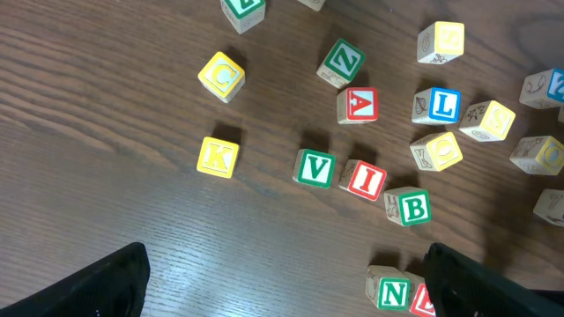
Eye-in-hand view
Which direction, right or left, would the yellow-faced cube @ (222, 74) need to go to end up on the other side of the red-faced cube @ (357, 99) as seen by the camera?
right
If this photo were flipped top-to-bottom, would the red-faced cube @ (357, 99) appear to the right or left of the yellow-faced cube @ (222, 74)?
right
